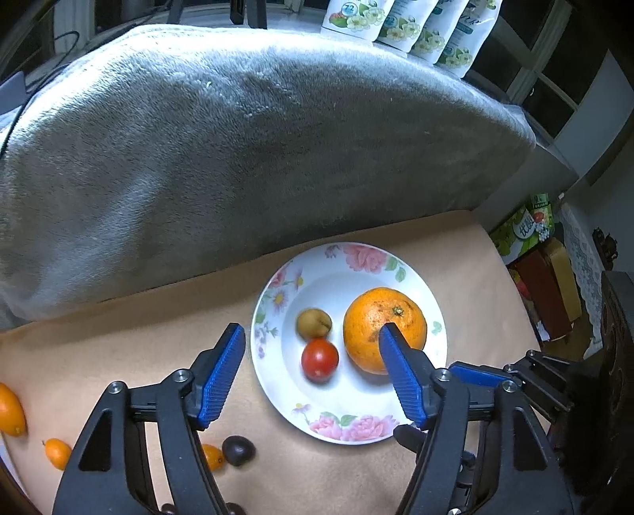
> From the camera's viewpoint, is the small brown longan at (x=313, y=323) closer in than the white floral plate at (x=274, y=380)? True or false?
false
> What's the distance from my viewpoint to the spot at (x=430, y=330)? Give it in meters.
Somewhere near 0.21 meters.
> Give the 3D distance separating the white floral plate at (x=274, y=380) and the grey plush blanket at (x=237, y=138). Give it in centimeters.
It comes to 16 centimeters.
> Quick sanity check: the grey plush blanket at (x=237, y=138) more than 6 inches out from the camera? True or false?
false
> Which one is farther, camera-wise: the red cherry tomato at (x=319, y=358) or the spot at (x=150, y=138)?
The red cherry tomato at (x=319, y=358) is more distant.
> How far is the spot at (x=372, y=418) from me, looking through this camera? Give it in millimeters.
That's 165 millimeters.
